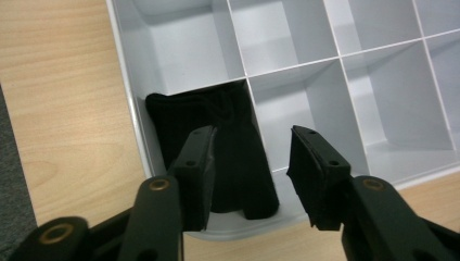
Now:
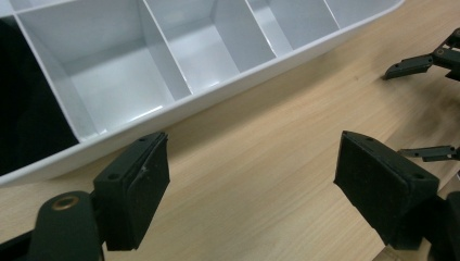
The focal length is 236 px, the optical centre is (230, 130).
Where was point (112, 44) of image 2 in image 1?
[280, 86]
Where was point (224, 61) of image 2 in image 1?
[369, 114]
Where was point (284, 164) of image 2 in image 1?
hidden
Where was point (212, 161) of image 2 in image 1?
hidden
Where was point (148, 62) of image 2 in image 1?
[303, 106]
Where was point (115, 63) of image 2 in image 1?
[277, 103]
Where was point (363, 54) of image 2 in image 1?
out of view
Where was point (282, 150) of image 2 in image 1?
hidden
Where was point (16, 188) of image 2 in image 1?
hidden
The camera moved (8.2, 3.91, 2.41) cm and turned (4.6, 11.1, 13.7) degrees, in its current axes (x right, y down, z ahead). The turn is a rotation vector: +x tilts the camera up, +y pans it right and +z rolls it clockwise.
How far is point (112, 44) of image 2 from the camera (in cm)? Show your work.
Match in image 1: (280, 86)
Lens distortion: small
Without the rotation = (280, 86) rotated by (-4.6, -11.1, -13.7) degrees = (224, 101)
Shift in x = 224 - 112 = 112 px
Pixels from centre = 224 - 230 = -6 px
Depth = (focal length * move right - pixels from centre * move ahead) / shift = (236 * 8.2 - (-6) * 2.41) / 112 = (1935.2 - (-14.46)) / 112 = 1949.66 / 112 = 17.4 cm
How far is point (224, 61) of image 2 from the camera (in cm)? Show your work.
Match in image 1: (369, 114)
Lens distortion: small
Without the rotation = (369, 114) rotated by (-4.6, -11.1, -13.7) degrees = (308, 109)
Shift in x = 308 - 224 = 84 px
Pixels from centre = 308 - 230 = 78 px
Depth = (focal length * move right - pixels from centre * move ahead) / shift = (236 * 8.2 - 78 * 2.41) / 84 = (1935.2 - 187.98) / 84 = 1747.22 / 84 = 20.8 cm
